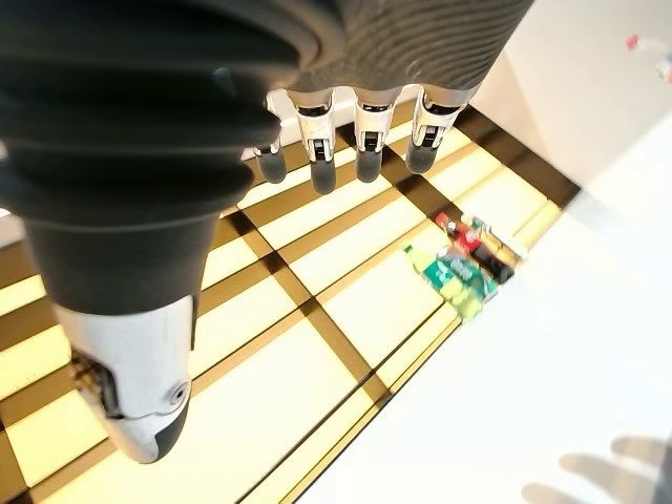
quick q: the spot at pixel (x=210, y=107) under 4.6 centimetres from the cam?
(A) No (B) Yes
A
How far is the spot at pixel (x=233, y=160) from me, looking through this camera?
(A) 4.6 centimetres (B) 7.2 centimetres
B
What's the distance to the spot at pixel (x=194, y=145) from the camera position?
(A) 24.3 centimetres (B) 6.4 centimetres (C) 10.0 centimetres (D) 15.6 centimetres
B
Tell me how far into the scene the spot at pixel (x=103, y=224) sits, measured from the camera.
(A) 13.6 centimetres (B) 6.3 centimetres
B
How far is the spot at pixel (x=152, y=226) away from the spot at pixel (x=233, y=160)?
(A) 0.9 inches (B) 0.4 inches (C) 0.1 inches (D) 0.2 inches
A
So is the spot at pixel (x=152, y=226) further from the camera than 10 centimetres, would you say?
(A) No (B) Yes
A
